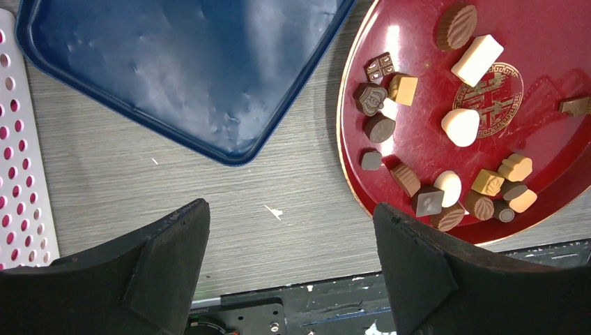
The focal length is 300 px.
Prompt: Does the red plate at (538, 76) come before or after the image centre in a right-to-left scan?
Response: Before

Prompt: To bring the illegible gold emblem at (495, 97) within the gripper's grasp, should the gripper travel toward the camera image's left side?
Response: No

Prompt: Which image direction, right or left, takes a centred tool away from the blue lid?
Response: Right

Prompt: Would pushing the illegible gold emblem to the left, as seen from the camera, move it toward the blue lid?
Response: Yes

